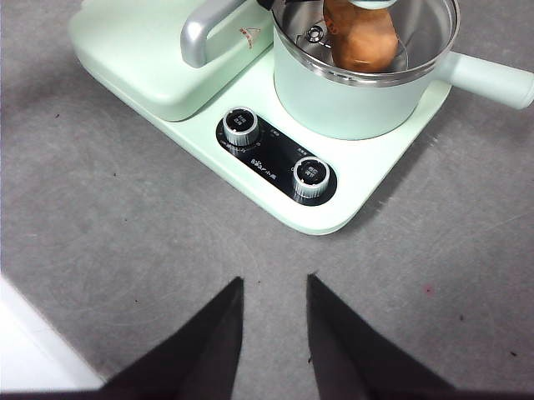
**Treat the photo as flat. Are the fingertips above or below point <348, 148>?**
The fingertips appear below point <348, 148> in the photo.

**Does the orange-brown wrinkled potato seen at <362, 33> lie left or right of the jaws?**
Right, judging by the image.

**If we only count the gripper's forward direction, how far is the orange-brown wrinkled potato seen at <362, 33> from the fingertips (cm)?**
Approximately 24.6 centimetres.

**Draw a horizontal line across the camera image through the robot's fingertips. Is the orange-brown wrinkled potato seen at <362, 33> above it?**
Yes.

